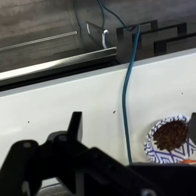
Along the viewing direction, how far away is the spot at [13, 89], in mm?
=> 455 millimeters
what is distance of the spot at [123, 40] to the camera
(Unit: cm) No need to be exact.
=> 89 centimeters
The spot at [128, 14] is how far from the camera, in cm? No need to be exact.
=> 121 centimeters
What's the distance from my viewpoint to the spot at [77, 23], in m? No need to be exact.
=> 1.18 meters
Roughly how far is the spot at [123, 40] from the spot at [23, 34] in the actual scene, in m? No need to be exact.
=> 0.62 meters
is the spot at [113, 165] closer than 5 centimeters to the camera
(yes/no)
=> No
